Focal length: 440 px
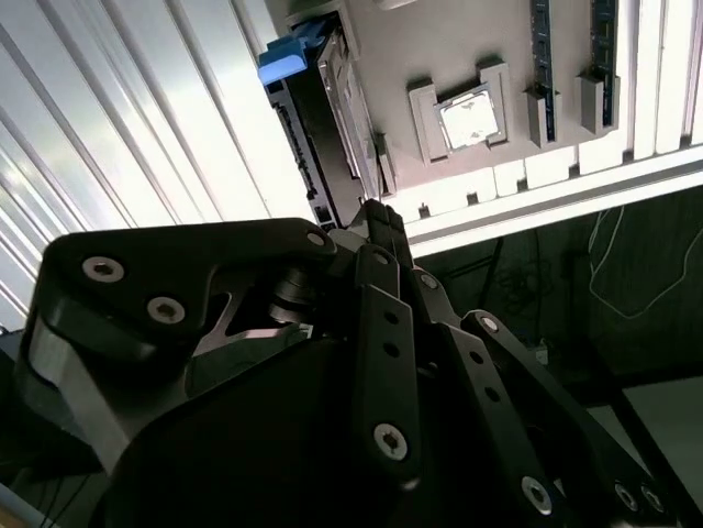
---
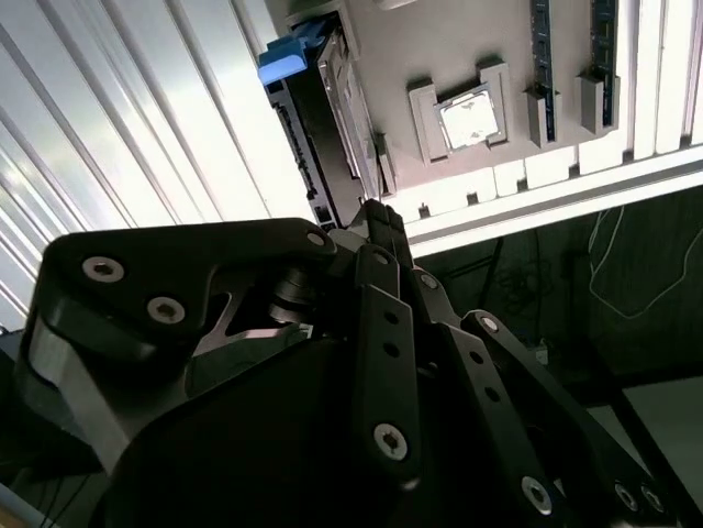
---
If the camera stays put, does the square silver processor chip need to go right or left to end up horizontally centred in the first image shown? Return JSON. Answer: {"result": "left"}
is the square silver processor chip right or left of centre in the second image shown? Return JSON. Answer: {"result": "right"}
